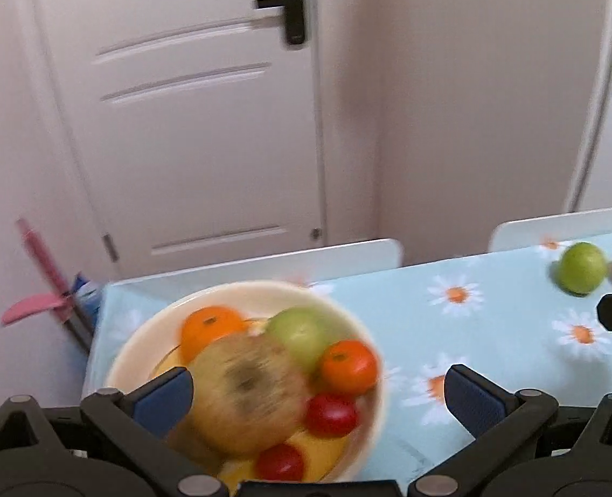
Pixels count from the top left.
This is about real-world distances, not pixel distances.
line length the spot at x=128, y=220 to the spot at x=228, y=385: 119cm
line length the spot at x=189, y=287 to the spot at x=138, y=209: 100cm
line length the spot at x=42, y=287 to the spot at x=277, y=195: 77cm
the spot at x=277, y=195 depth from viewpoint: 130cm
lens-to-spot at x=228, y=385 distance: 20cm
